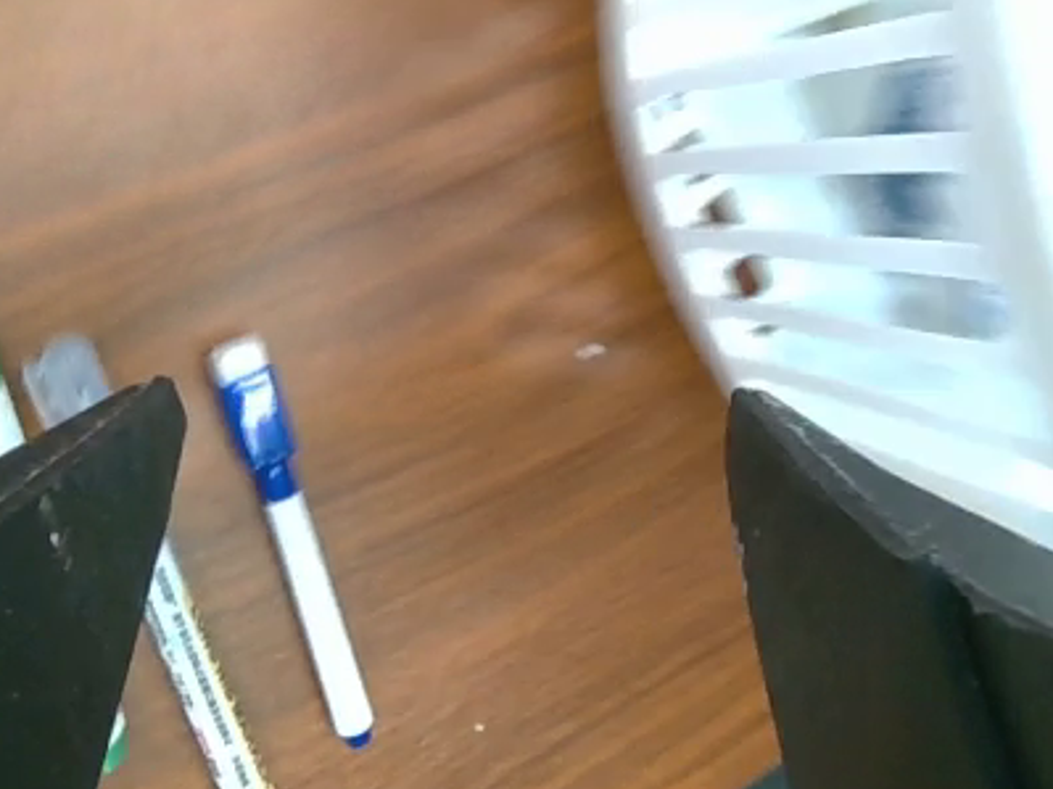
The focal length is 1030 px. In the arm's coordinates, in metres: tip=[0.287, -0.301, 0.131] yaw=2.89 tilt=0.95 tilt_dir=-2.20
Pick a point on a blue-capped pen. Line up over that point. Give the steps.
Blue-capped pen: at (252, 402)
Spot straight below the gripper: (246, 349)
Error right in the image ≈ 0.001 m
Error up in the image ≈ -0.012 m
Image right, in the arm's axes = (cos(yaw), sin(yaw)) = (cos(2.89), sin(2.89)) = (-0.969, 0.249)
Image up, in the arm's axes = (-sin(yaw), cos(yaw)) = (-0.249, -0.969)
Move = error right · image right + error up · image up = 0.001 · (-0.969, 0.249) + (-0.012) · (-0.249, -0.969) = (0.002, 0.012) m
Target = tip + move = (0.287, -0.301) + (0.002, 0.012) = (0.289, -0.289) m
Length of the move = √(0.002² + 0.012²) = 0.012 m
Lined up to begin with (within 0.02 m)? 0.012 < 0.02, so yes
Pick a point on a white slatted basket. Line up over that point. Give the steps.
White slatted basket: at (967, 38)
Spot straight below the gripper: (246, 349)
Error right in the image ≈ 0.081 m
Error up in the image ≈ 0.059 m
Image right, in the arm's axes = (cos(yaw), sin(yaw)) = (cos(2.89), sin(2.89)) = (-0.969, 0.249)
Image up, in the arm's axes = (-sin(yaw), cos(yaw)) = (-0.249, -0.969)
Move = error right · image right + error up · image up = 0.081 · (-0.969, 0.249) + 0.059 · (-0.249, -0.969) = (-0.093, -0.037) m
Target = tip + move = (0.287, -0.301) + (-0.093, -0.037) = (0.194, -0.338) m
Length of the move = √((-0.093)² + (-0.037)²) = 0.100 m
Lined up to begin with (within 0.02 m)? 0.100 ≥ 0.02, so no
